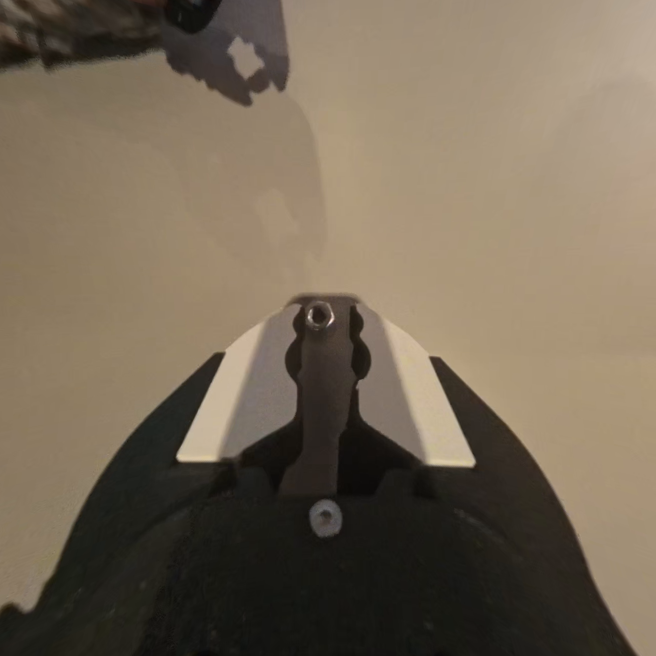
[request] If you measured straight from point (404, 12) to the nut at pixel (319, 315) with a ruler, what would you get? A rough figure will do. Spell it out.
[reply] twenty-four centimetres
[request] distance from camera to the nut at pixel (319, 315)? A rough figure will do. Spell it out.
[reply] seventeen centimetres
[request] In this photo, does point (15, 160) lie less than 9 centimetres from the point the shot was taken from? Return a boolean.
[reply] false
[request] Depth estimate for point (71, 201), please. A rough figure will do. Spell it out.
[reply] twenty centimetres
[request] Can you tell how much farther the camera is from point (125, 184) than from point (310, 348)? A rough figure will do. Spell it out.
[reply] three centimetres
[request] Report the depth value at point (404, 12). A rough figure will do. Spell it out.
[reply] twenty centimetres
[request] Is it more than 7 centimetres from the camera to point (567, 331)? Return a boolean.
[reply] true
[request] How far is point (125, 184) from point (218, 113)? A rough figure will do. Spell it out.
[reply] eight centimetres
